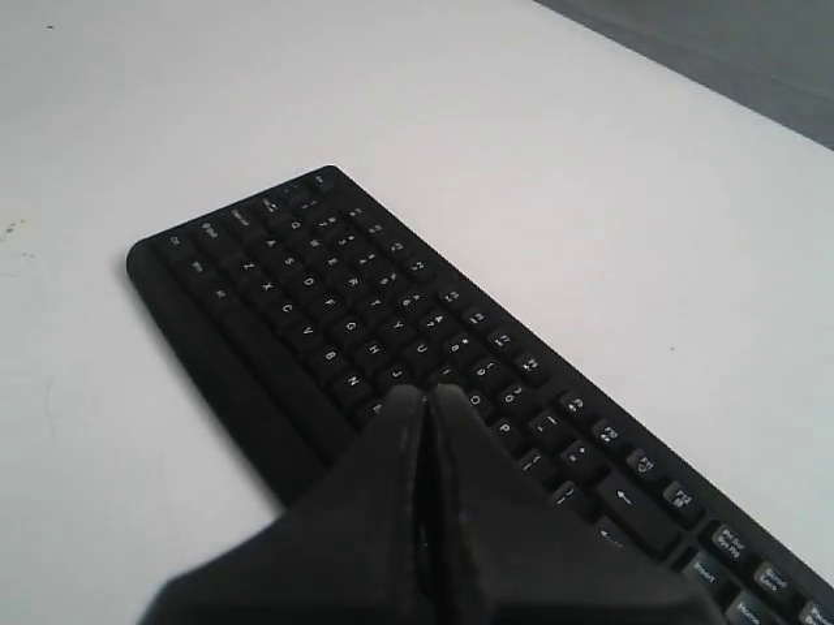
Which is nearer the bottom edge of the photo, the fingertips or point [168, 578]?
Point [168, 578].

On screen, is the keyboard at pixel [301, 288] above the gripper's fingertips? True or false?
True.

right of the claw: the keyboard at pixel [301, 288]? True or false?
False.

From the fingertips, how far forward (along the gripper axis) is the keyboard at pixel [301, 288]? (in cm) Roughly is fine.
21 cm.

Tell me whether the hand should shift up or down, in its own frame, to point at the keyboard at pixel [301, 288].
Down.

